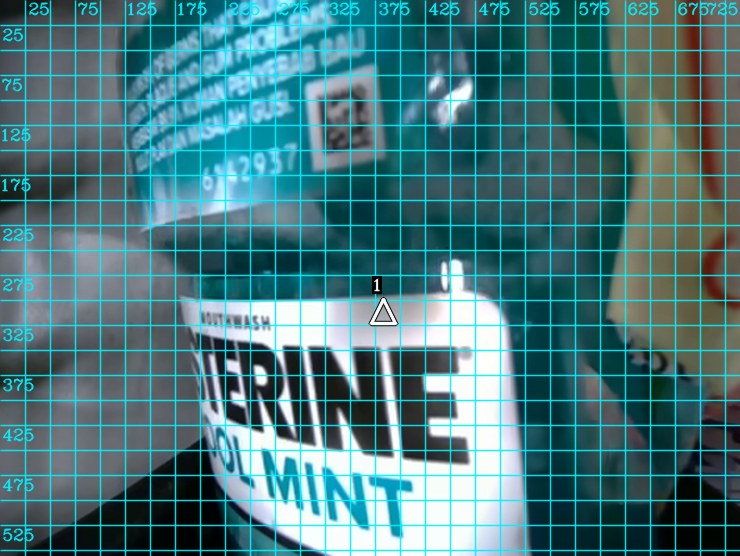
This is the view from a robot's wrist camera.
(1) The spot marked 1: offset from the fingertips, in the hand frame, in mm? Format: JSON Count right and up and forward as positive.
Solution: {"right_mm": -2, "up_mm": 46, "forward_mm": -25}
